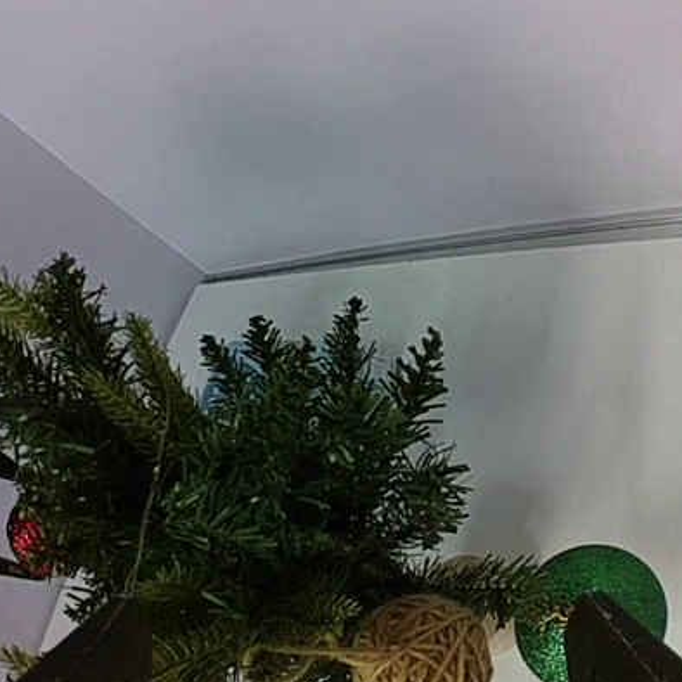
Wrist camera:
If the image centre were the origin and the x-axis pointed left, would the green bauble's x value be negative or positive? negative
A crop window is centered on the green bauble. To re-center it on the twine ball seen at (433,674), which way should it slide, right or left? left
